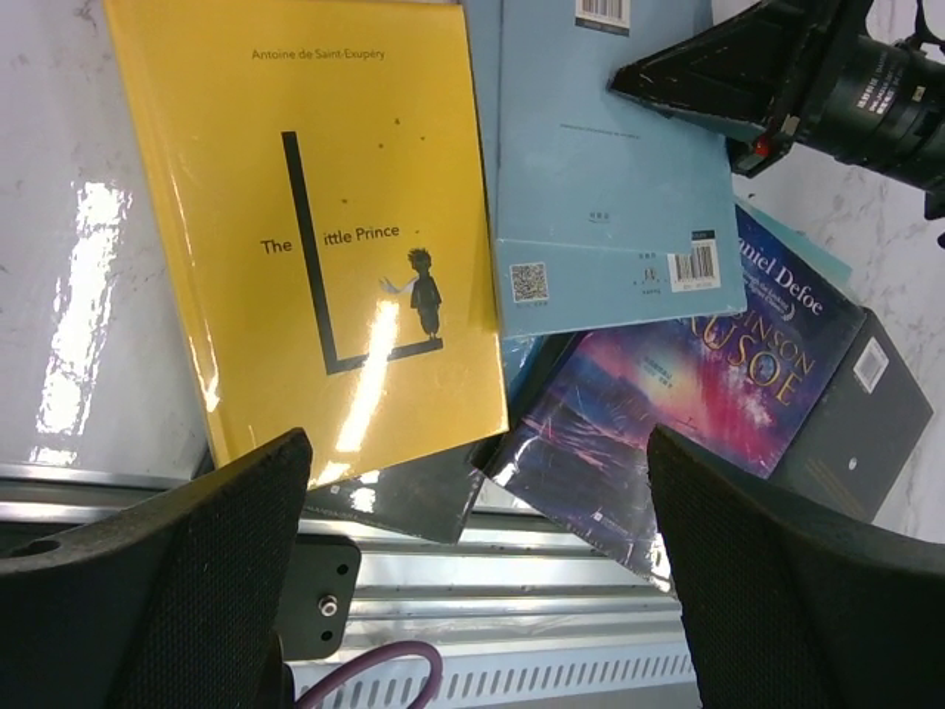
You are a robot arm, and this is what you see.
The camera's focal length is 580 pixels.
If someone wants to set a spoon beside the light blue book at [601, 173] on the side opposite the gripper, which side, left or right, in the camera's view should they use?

right

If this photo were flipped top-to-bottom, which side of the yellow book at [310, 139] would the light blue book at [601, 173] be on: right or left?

right

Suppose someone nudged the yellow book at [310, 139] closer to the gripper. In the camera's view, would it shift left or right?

right

